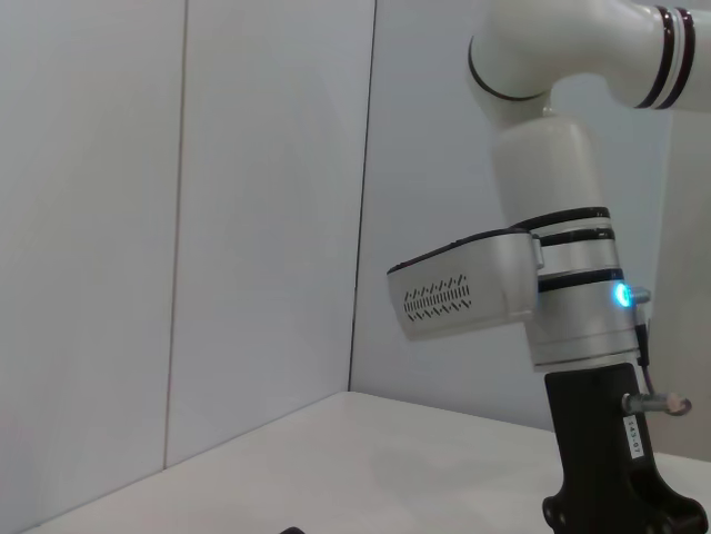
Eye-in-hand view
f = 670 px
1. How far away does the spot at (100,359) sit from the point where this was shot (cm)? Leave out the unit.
56.6
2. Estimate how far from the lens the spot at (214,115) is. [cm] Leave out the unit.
66.3
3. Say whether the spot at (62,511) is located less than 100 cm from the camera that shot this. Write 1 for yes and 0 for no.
1
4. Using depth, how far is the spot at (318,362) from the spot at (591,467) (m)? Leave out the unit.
0.548
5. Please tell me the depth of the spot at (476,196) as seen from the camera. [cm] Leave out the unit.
92.9
